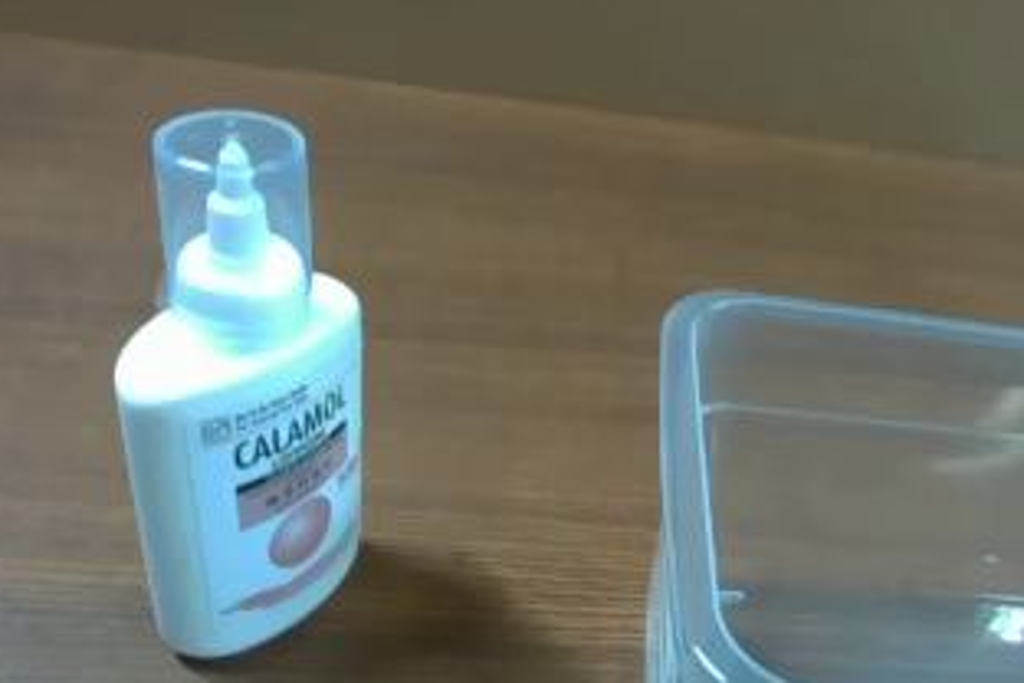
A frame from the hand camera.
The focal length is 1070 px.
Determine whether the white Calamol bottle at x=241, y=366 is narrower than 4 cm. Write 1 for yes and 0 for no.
0
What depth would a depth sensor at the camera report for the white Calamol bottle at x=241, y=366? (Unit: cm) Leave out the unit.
22.9
